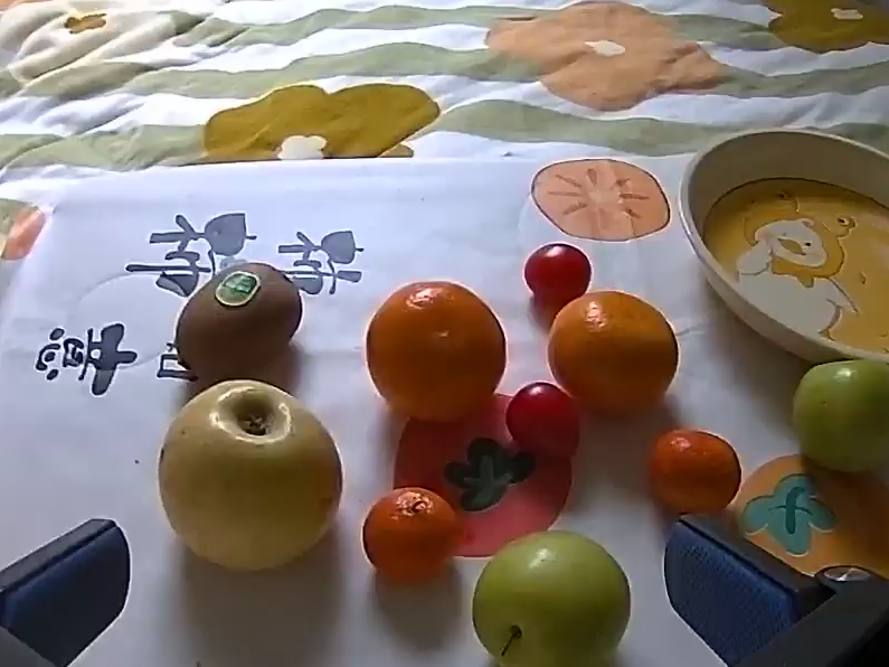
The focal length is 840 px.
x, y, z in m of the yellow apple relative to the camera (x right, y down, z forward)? (-0.053, 0.049, 0.294)
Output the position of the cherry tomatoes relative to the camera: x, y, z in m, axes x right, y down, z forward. (0.062, 0.035, 0.348)
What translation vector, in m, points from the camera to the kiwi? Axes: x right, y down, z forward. (-0.073, -0.007, 0.380)
